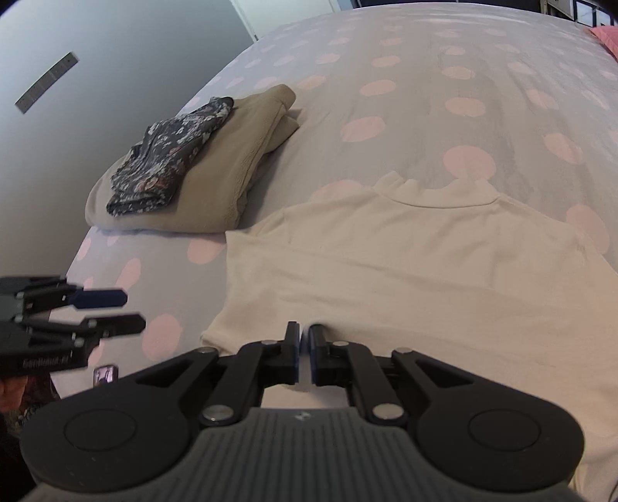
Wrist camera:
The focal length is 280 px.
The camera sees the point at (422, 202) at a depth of 298 mm.
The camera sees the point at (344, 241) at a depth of 321 mm.
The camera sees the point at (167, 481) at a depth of 34 mm.
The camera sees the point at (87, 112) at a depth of 1101 mm.
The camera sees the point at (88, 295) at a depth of 202 mm.
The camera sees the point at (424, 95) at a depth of 420 mm.
